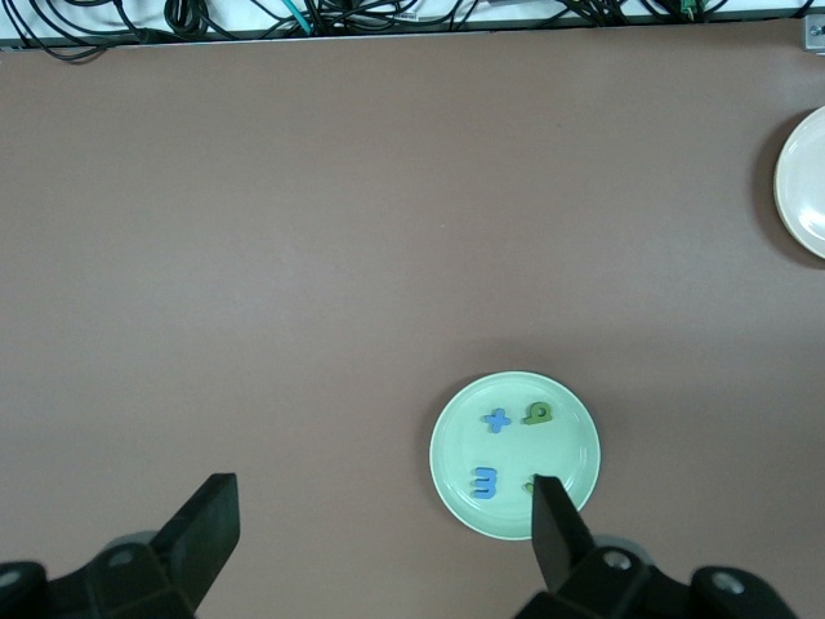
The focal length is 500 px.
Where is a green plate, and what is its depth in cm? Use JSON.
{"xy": [567, 451], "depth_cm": 60.5}
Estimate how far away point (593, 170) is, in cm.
61.6
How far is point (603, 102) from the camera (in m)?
0.62
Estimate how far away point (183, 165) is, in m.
0.62
